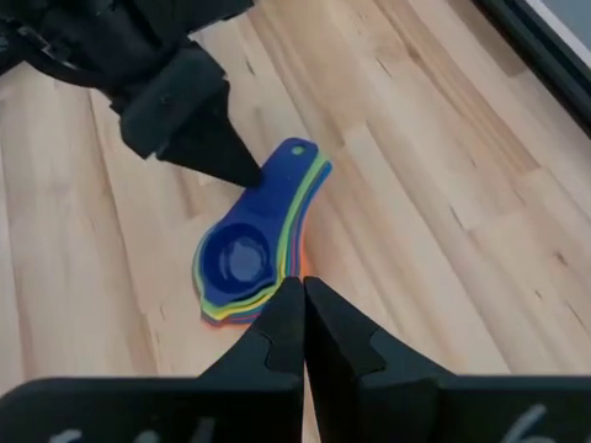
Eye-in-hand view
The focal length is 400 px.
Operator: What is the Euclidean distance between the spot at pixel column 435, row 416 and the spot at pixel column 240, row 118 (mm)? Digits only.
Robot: 379
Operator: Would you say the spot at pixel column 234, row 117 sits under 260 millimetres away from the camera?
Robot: no
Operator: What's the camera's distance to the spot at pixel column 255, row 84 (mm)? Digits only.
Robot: 400
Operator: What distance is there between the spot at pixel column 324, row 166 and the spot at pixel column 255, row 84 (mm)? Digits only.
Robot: 166
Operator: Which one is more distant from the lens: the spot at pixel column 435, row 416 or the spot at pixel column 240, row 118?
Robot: spot at pixel column 240, row 118
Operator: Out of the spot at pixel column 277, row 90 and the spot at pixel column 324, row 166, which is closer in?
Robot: spot at pixel column 324, row 166
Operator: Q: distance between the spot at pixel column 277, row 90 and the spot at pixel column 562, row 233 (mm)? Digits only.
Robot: 267
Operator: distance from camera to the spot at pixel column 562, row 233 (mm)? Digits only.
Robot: 294
